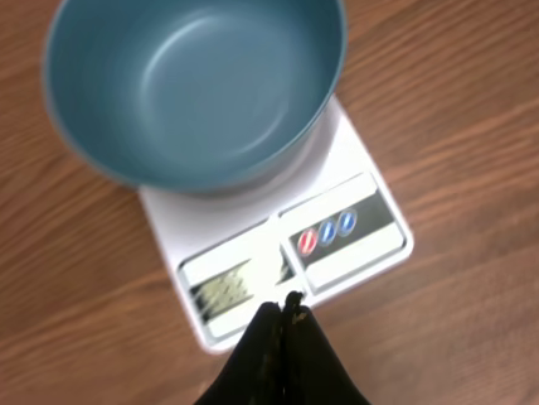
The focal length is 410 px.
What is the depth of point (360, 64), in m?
0.320
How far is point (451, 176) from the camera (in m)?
0.289
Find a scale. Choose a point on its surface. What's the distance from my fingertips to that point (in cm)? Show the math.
Where the fingertips would meet: at (286, 323), depth ≈ 9.5 cm
Scale: at (304, 234), depth ≈ 26.9 cm
Ahead = object depth - fingertip depth = 26.9 - 9.5 = 17.4 cm
Right of the fingertips ≈ 1.0 cm
Down from the fingertips ≈ 0.2 cm
Distance = √(ahead² + right² + down²) = √(17.4² + 1.0² + 0.2²) = 17.4 cm
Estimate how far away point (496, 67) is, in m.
0.307
